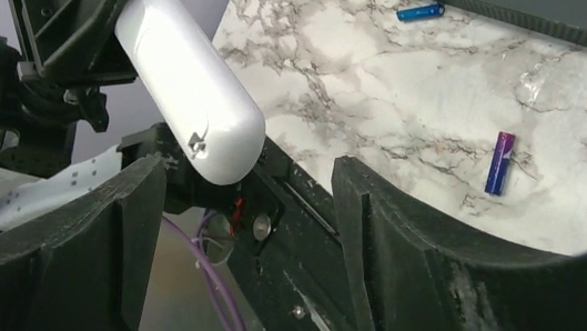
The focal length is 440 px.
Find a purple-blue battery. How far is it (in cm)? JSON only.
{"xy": [505, 139], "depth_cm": 29.4}
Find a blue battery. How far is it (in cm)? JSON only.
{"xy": [429, 11], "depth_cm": 37.2}
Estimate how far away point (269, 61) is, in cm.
57.3
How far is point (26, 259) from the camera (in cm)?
6.7
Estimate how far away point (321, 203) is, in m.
0.435
